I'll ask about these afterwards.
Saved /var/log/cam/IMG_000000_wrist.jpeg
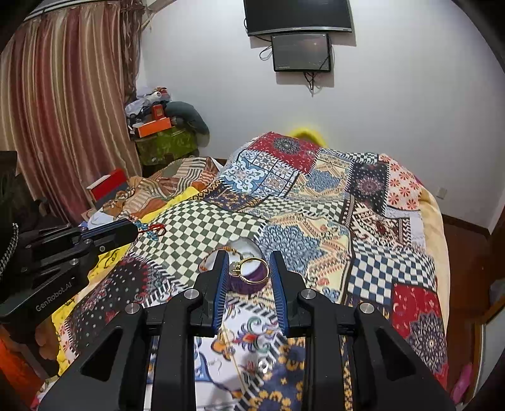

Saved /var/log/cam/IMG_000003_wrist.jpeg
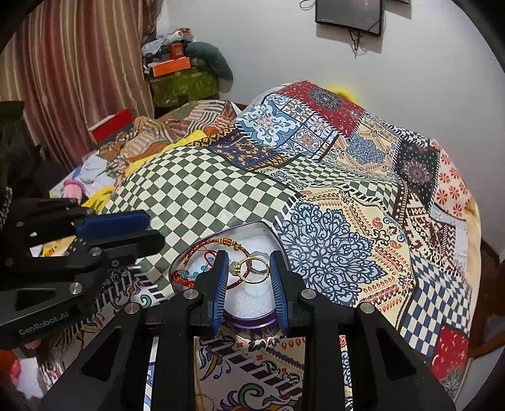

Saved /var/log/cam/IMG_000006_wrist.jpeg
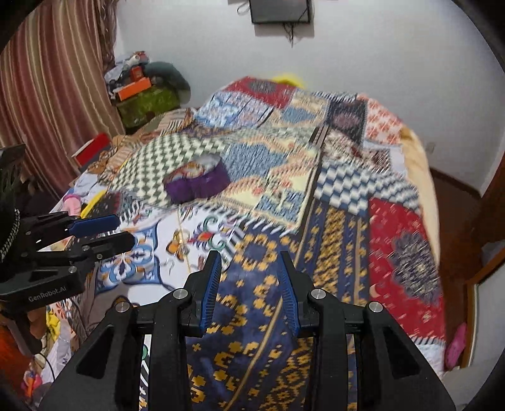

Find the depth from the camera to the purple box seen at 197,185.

roughly 24.3 centimetres

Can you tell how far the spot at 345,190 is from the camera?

roughly 26.0 centimetres

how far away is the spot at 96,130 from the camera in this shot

roughly 131.8 centimetres

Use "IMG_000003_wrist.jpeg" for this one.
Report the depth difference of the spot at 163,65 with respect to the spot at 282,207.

roughly 79.7 centimetres

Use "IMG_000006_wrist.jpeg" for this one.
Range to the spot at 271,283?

roughly 16.3 centimetres

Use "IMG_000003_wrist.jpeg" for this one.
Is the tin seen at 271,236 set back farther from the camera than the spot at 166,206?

nope

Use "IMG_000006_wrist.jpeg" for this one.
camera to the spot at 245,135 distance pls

roughly 44.4 centimetres

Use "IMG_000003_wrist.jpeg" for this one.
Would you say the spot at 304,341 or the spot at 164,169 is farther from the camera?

the spot at 164,169

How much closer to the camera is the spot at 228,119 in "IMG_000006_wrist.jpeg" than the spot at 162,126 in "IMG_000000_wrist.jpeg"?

82.2 centimetres

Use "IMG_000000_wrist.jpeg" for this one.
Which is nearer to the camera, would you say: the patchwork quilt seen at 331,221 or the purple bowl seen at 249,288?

the purple bowl

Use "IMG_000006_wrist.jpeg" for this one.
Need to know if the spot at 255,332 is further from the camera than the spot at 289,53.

nope

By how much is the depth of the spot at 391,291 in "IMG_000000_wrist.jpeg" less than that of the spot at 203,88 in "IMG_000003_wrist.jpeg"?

110.0 centimetres

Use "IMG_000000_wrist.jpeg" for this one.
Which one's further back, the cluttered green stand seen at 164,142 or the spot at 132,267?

the cluttered green stand seen at 164,142

